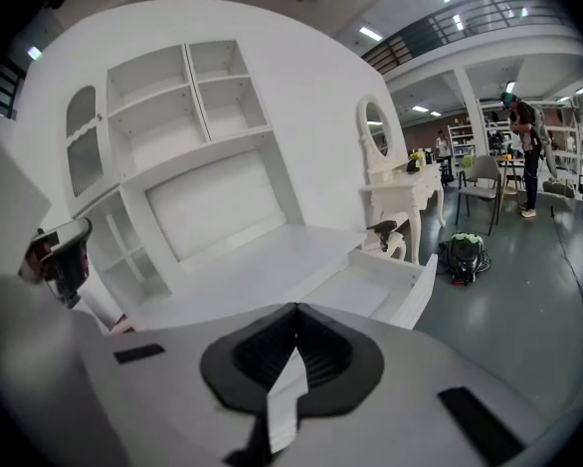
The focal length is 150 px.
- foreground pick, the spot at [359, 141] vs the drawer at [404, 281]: drawer at [404, 281]
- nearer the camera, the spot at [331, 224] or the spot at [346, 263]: spot at [346, 263]
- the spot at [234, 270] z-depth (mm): 574
